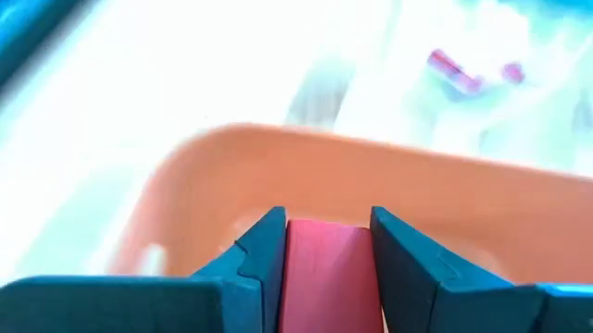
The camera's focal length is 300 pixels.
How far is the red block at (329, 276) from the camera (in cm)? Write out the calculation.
Actual size ≈ 2.6 cm
Endpoints: (284, 276), (375, 276)
Apparent size = 375 − 284 = 91 px
Distance = focal length × actual size ÷ apparent size = 300 × 2.6 ÷ 91 = 8.6 cm
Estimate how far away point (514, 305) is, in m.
0.04
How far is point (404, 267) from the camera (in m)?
0.07
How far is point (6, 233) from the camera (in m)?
0.21
